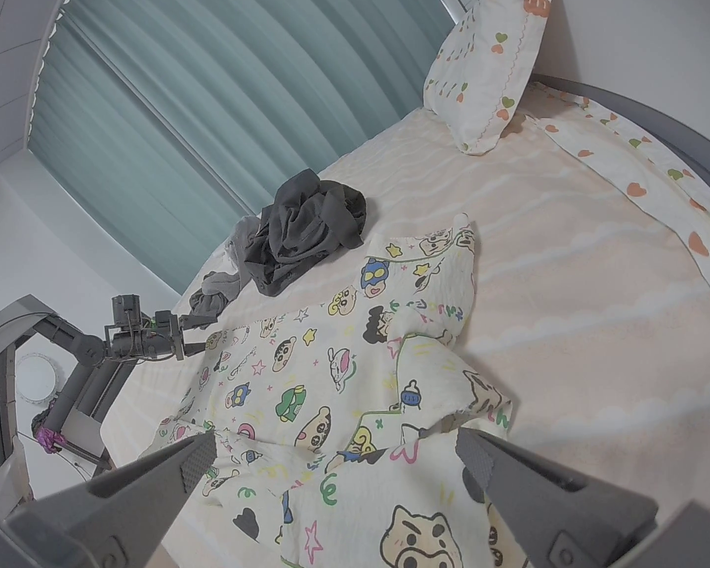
The camera sees the point at (387, 358) at a depth of 23.4 cm.
Given the point at (200, 152) and the point at (477, 166), the farther one from the lens is the point at (200, 152).
In the comparison between the point at (231, 407) and the point at (182, 90), the closer to the camera is the point at (231, 407).
Along the camera's viewing axis, the point at (279, 155) is 145.8 cm out.
In this image, the depth of the point at (263, 79) is roughly 115.3 cm.
Measured in 3D, the distance from the point at (477, 166) to the point at (182, 90) is 178.6 cm.
